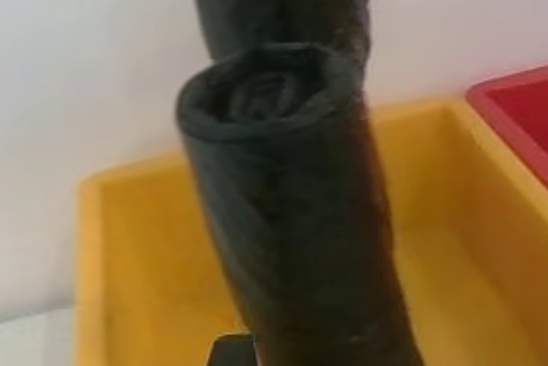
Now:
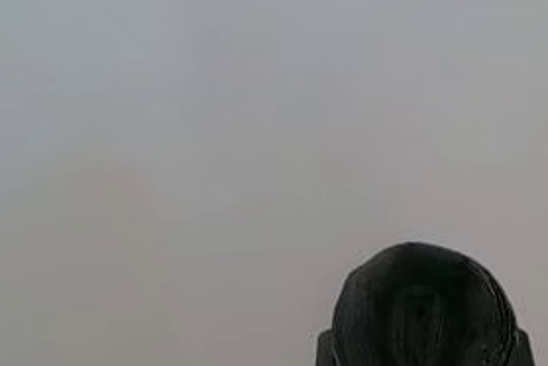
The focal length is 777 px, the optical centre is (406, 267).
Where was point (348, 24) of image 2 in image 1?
out of view
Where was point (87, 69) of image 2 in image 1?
out of view
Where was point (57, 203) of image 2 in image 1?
out of view
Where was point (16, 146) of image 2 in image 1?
out of view
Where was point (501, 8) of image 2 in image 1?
out of view
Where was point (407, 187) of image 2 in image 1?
out of view
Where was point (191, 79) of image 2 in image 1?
out of view
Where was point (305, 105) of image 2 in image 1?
out of view
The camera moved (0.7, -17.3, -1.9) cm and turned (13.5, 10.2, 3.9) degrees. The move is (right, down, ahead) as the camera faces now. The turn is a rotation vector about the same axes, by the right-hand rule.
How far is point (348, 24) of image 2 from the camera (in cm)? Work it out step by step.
In image 1: out of view, so can't triangulate
Depth: about 32.2 cm
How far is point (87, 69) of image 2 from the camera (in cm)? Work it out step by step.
In image 1: out of view, so can't triangulate
Depth: about 28.2 cm
